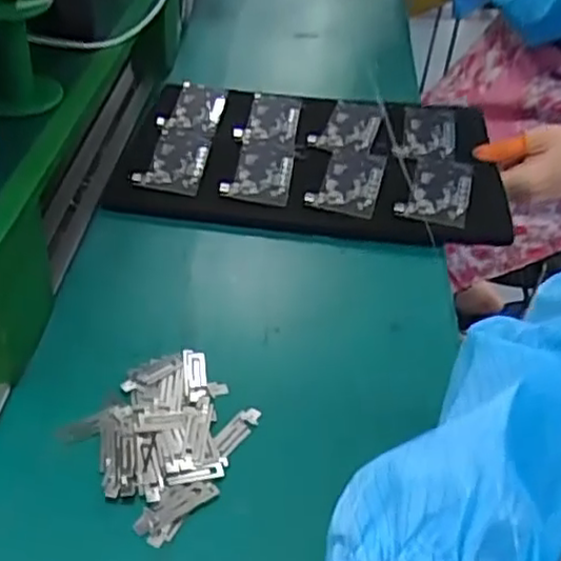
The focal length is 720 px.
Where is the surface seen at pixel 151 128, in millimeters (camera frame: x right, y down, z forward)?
(-128, -145, 711)

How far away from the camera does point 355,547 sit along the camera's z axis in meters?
0.254

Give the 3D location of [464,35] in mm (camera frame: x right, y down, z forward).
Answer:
(460, -617, 2017)

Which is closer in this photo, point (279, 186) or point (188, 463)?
point (188, 463)

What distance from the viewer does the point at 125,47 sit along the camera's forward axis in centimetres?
64.1

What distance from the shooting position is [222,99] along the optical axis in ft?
2.491

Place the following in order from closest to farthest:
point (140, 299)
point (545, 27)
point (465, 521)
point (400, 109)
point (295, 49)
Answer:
1. point (465, 521)
2. point (140, 299)
3. point (400, 109)
4. point (545, 27)
5. point (295, 49)

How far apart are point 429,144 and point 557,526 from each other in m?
0.488

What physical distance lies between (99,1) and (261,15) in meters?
0.269

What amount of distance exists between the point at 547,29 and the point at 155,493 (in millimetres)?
711

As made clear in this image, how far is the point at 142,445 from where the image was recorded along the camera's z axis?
0.422 meters

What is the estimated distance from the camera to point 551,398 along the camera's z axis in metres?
0.286

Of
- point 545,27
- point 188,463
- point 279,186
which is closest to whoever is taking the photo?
point 188,463

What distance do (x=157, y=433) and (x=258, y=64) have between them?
2.426 ft

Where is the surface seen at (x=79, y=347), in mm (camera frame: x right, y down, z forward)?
(-154, 51, 535)

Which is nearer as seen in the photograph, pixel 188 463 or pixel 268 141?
pixel 188 463

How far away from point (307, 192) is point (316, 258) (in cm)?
6.2

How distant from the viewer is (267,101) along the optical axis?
29.94 inches

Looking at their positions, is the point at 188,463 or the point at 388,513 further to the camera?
the point at 188,463

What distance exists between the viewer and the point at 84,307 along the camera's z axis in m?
0.548

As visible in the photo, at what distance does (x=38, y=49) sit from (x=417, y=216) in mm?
332

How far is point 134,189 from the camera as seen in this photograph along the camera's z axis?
63.3cm

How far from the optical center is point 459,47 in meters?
2.037
